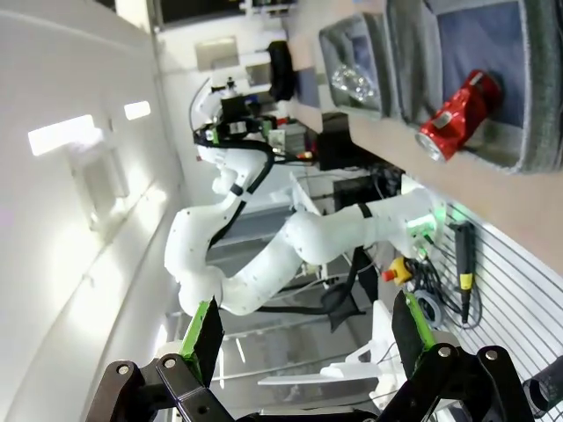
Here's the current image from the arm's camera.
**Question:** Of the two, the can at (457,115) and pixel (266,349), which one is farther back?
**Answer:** Pixel (266,349).

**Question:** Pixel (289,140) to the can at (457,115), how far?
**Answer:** 1.85 metres.

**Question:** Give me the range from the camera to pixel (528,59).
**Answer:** 0.19 metres.

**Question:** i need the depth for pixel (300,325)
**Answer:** 3.81 metres.

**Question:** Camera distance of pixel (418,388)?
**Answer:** 0.08 metres.

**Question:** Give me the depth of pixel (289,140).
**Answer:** 2.13 metres.

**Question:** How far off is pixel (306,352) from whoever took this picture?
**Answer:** 3.50 metres.

